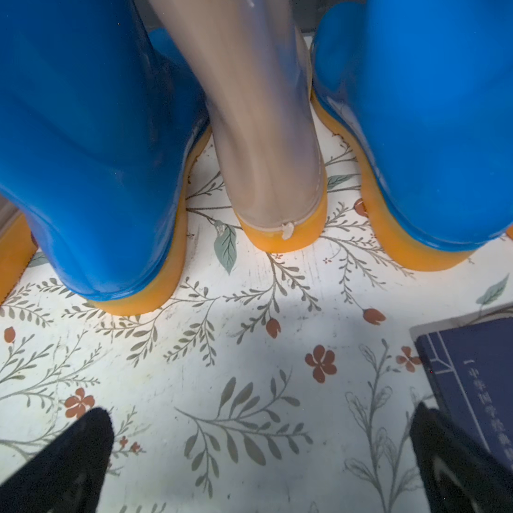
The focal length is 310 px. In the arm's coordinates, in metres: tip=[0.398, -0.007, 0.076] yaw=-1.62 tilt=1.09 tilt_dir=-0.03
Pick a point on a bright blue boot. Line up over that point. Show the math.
Bright blue boot: pixel (464, 74)
Where the gripper would land: (273, 449)
Error right in the picture: about 0.077 m
Error up in the picture: about 0.108 m
Picture right, in the arm's axes = (cos(yaw), sin(yaw)) = (cos(-1.62), sin(-1.62)) = (-0.049, -0.999)
Picture up, in the arm's axes = (-sin(yaw), cos(yaw)) = (0.999, -0.049)
Move = error right * picture right + error up * picture up = 0.077 * (-0.049, -0.999) + 0.108 * (0.999, -0.049) = (0.104, -0.082) m
Target = tip + move = (0.398, -0.007) + (0.104, -0.082) = (0.502, -0.089) m
Distance to move = sqrt(0.104^2 + (-0.082)^2) = 0.132 m
Lined up before the move (within 0.02 m)? 0.132 >= 0.02, so no
